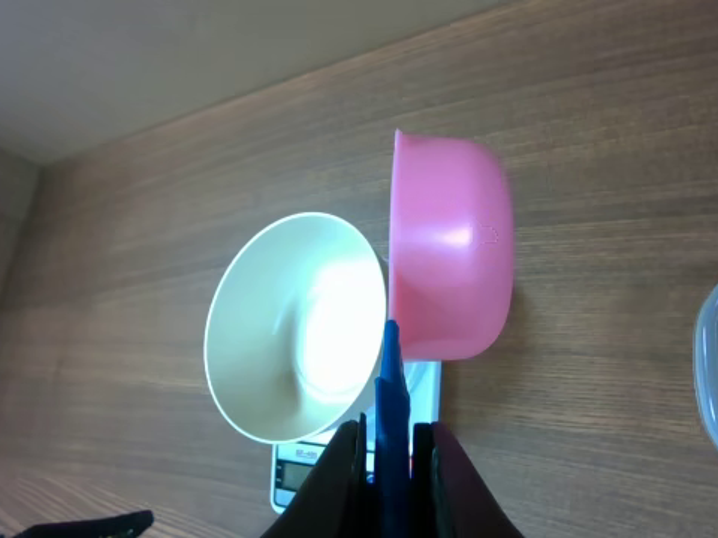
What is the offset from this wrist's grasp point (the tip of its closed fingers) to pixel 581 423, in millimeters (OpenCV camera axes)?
(143, 70, 222)

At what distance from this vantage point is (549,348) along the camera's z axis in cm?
34.2

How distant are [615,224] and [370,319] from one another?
198mm

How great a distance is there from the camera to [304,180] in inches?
21.20

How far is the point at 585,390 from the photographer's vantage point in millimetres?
321

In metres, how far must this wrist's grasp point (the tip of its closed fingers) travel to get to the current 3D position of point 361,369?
0.292

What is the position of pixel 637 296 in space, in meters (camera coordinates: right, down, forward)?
(0.192, 0.019, 0.318)

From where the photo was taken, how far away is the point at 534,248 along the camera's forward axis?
0.369m

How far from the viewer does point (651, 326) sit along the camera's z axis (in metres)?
0.308

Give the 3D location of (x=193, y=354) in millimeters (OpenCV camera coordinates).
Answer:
(-183, 96, 558)

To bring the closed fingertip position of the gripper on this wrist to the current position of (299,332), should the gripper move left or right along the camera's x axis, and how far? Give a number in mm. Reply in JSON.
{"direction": "left", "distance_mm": 57}

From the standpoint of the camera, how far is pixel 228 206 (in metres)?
0.600

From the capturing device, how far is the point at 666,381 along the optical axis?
0.295m

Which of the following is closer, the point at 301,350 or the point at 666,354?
the point at 666,354

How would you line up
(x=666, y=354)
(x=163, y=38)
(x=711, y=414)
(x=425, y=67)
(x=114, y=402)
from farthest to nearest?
(x=114, y=402)
(x=163, y=38)
(x=425, y=67)
(x=666, y=354)
(x=711, y=414)

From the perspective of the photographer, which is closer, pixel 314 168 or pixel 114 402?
pixel 314 168

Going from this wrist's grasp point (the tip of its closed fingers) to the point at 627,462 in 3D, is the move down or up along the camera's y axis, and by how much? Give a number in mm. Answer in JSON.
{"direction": "down", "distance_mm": 89}

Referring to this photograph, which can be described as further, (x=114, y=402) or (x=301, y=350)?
(x=114, y=402)

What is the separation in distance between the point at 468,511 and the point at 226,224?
0.564m

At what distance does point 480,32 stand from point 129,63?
1.436 feet

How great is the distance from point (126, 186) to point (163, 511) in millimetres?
469

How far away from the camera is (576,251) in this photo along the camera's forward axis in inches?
13.78

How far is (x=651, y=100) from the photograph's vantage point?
1.145 feet

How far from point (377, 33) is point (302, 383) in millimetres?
370

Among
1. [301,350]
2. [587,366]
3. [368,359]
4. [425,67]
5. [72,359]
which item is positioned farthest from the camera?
[72,359]

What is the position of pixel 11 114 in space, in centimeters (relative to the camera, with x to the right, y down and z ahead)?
(-53.1, -23.8, 78.3)

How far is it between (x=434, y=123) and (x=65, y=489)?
61.7cm
